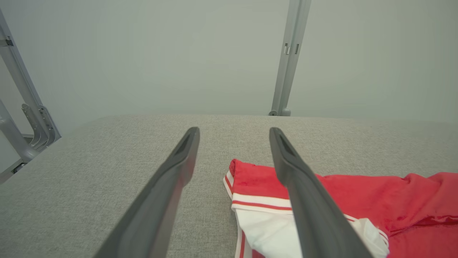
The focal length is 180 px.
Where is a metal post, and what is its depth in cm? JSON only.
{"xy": [290, 57], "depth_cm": 65.1}
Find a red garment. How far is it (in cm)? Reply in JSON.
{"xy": [357, 194], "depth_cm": 20.5}
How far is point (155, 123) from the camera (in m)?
0.38
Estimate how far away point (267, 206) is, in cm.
18.8
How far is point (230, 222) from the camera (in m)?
0.20
